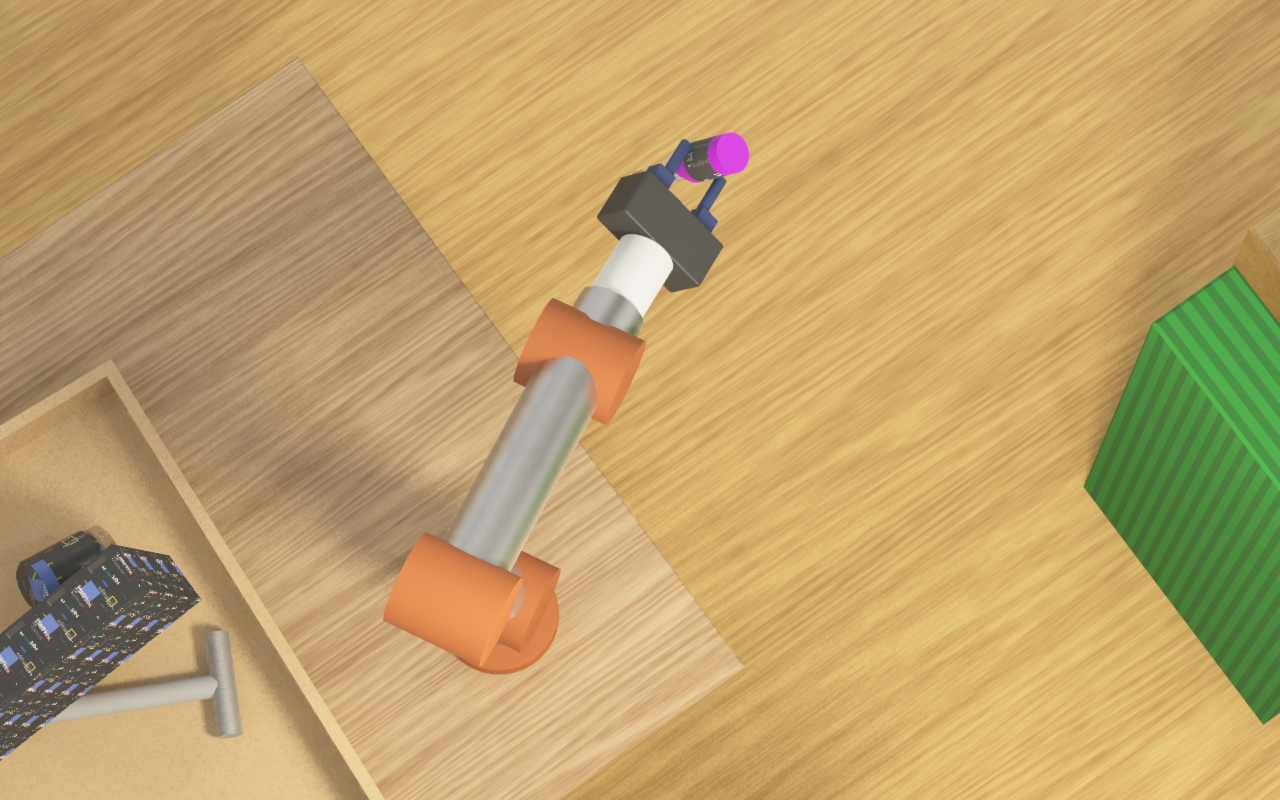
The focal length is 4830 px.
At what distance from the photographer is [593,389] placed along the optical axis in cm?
482.8

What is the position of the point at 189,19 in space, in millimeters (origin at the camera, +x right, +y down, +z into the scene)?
(-549, -463, 5879)

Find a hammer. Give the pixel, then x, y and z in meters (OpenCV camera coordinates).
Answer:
(175,692), at (-0.485, 0.306, 5.044)

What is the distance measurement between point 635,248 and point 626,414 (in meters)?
0.870

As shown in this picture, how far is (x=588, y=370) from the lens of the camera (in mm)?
4829

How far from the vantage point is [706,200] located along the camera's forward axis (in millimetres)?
4996

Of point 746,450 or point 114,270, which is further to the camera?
point 746,450

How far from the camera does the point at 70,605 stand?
15.766ft

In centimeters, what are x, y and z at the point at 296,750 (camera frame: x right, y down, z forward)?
(-36.0, 36.7, 505.6)

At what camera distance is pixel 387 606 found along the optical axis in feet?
15.160

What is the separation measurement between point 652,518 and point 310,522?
72.1 cm

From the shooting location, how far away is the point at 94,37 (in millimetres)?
5874

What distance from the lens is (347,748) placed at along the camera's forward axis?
16.350 ft

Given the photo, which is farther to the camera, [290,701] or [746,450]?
[746,450]

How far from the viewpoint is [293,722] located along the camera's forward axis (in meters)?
5.063

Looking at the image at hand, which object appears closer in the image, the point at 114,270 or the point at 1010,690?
the point at 114,270

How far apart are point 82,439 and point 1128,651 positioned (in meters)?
1.325

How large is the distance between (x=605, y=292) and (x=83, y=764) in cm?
75.6
